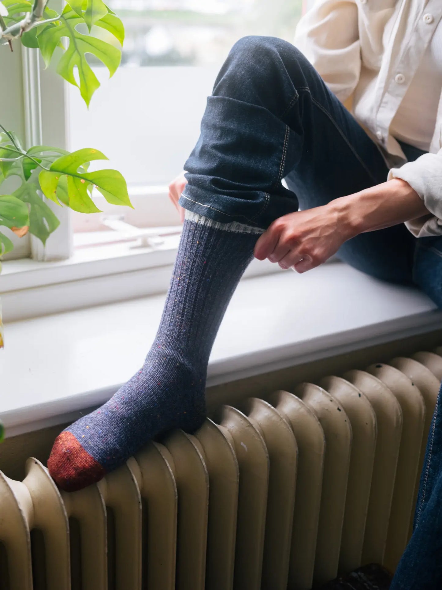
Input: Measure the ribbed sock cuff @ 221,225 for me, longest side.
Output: 0.12m.
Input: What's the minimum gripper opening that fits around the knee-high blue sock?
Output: 0.09m.
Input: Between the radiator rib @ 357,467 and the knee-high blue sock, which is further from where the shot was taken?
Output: The radiator rib.
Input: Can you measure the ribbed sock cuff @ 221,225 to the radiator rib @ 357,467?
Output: 0.52m.
